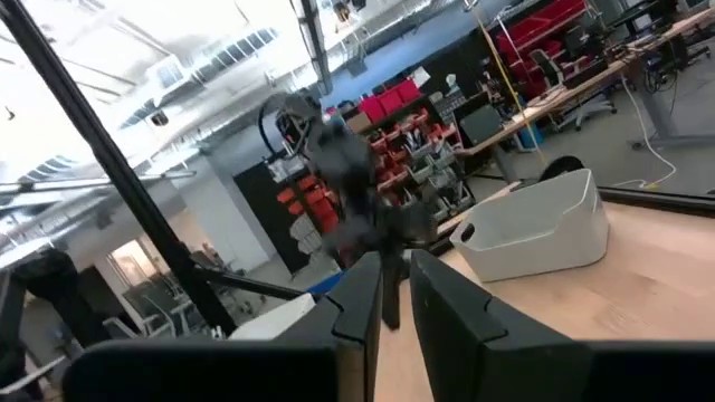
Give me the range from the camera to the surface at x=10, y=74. 2620 mm
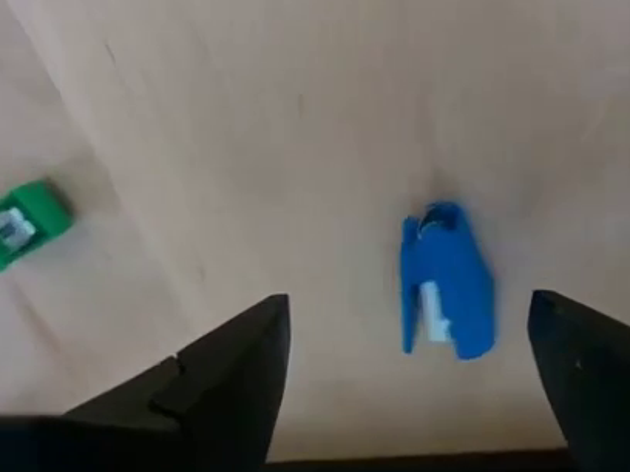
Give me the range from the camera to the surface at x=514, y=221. 125 mm
